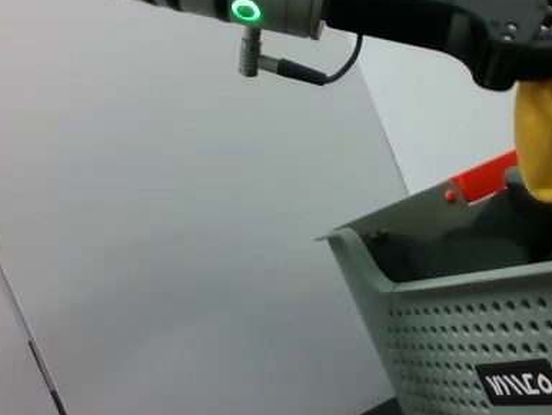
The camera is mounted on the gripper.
[request] Taking 0.41 metres as the threshold, is point [255, 199] beyond it from the camera?
1: Yes
2: No
[reply] 1
[request] please estimate depth for point [66, 53]
1: 0.778 metres
2: 1.230 metres
[reply] 1
[request] What's the distance to point [170, 122] from the camera position?
1: 0.808 metres
2: 1.727 metres
3: 3.690 metres
4: 0.378 metres
[reply] 1
[request] How far is point [130, 140] from point [66, 53]?
1: 0.019 metres
2: 0.032 metres
3: 0.054 metres
4: 0.091 metres
[reply] 4
[request] Can you tell me whether point [479, 289] or point [130, 140] is closer to the camera?
1: point [130, 140]
2: point [479, 289]
[reply] 2
[request] How much distance separates the camera from point [37, 233]?
1: 2.161 metres
2: 0.448 metres
3: 1.279 metres
4: 0.757 metres
[reply] 4
[request] How far away from the viewer does point [378, 70] sit?
1: 0.862 metres
2: 1.316 metres
[reply] 1
